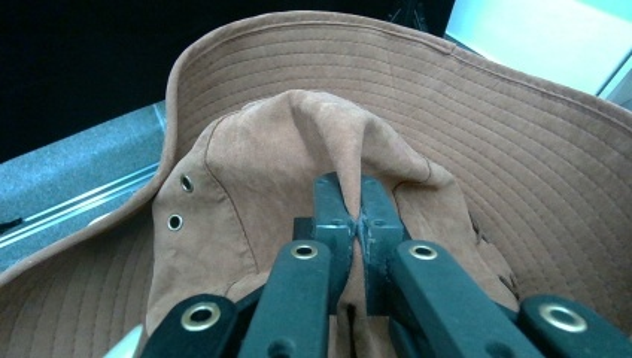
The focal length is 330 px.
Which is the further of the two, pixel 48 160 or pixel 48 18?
pixel 48 160

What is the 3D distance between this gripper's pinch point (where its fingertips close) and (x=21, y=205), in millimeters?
1686

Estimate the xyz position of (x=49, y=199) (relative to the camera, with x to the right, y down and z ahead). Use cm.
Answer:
(-108.6, 8.4, 131.4)

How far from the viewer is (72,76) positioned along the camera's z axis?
120.8cm

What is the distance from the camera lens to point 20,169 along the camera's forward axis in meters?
1.403

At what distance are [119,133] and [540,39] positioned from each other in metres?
1.820

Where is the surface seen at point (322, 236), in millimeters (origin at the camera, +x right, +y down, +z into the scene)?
(2, 15, 82)

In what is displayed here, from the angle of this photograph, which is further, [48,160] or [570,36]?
[48,160]

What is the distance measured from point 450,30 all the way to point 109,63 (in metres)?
1.451

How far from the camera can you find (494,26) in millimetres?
1307

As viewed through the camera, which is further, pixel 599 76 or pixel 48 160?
pixel 48 160

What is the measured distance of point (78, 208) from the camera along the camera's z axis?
4.230ft

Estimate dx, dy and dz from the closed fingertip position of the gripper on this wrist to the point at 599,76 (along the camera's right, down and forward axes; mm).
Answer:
(976, -359, 1002)

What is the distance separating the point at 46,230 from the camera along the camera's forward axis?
1.233 m

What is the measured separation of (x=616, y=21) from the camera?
1006mm

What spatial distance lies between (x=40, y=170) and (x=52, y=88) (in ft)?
1.354

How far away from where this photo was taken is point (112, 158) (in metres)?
1.436

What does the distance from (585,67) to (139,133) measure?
1.830m

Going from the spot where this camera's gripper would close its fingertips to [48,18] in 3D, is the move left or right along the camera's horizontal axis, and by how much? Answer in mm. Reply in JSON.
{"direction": "left", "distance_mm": 867}

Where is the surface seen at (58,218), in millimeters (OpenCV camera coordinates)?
(-1009, 157, 1264)

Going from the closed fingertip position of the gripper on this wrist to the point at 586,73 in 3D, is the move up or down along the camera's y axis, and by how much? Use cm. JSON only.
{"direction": "up", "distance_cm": 37.8}

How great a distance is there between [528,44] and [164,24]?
1.399 metres

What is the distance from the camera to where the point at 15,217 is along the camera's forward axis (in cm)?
126.5

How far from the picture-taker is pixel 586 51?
43.57 inches

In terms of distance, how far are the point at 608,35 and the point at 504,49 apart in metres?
0.341
